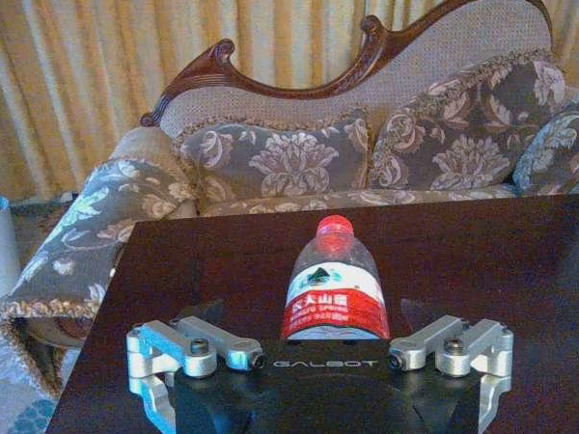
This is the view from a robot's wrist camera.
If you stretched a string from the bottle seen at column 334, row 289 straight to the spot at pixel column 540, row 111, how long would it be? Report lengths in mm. 1505 millimetres
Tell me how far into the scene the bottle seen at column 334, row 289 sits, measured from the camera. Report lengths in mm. 226 millimetres
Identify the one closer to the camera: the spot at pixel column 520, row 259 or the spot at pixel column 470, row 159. the spot at pixel column 520, row 259
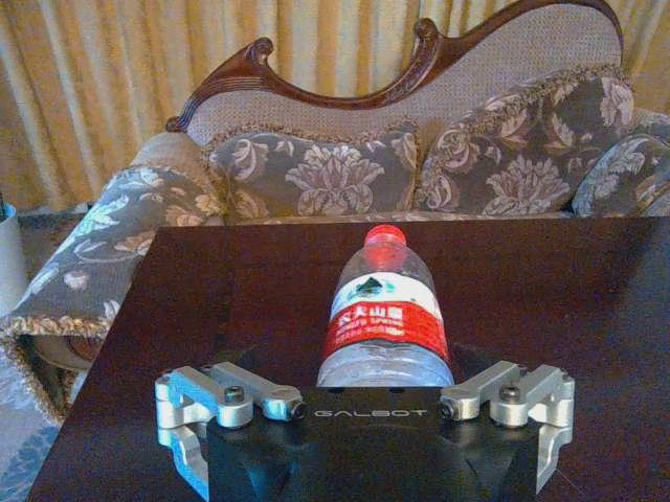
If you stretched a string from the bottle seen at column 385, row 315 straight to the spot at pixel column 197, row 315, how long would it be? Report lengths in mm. 158 millimetres
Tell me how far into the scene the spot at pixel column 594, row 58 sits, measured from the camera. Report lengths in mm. 1469 millimetres
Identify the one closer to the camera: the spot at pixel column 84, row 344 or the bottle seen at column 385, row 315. the bottle seen at column 385, row 315
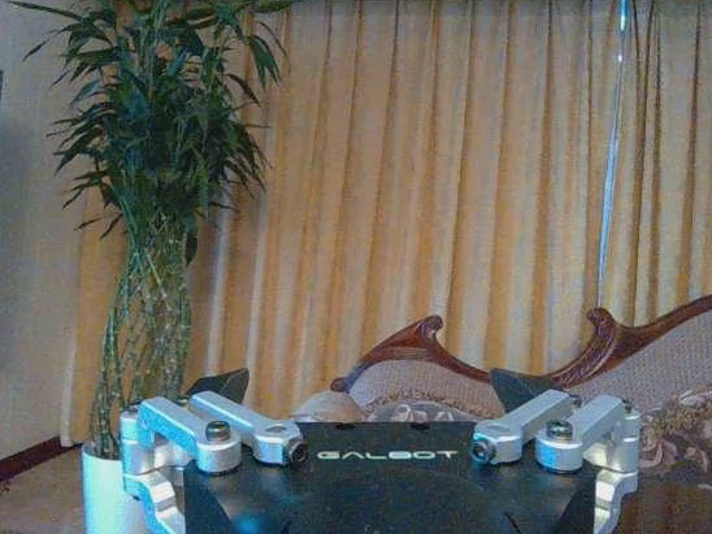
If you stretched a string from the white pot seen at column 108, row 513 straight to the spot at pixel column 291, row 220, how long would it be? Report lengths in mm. 1402 millimetres
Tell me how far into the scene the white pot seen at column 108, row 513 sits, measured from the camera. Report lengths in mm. 1719 millimetres
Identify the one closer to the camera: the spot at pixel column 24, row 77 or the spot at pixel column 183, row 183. the spot at pixel column 183, row 183
